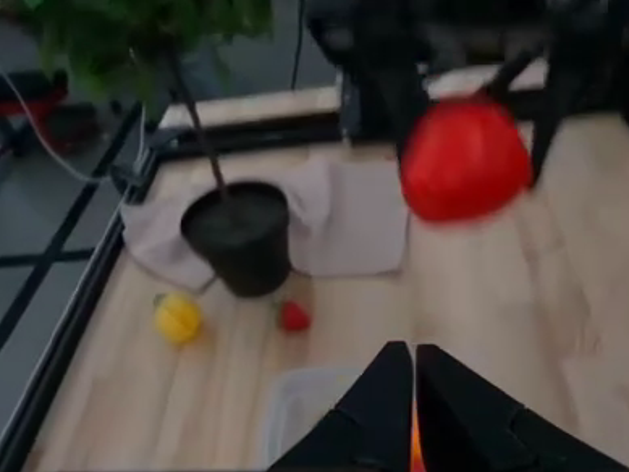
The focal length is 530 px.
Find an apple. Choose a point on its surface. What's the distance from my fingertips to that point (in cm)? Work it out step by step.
Where the fingertips would meet: at (414, 374), depth ≈ 11.0 cm
Apple: at (464, 157), depth ≈ 23.1 cm
Forward = object depth − fingertip depth = 23.1 − 11.0 = 12.1 cm
Right of the fingertips ≈ 3.4 cm
Down from the fingertips ≈ -7.4 cm
Distance = √(forward² + right² + down²) = √(12.1² + 3.4² + (-7.4)²) = 14.6 cm
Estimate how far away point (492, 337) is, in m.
0.54
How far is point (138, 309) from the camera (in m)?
0.63
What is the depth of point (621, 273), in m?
0.58
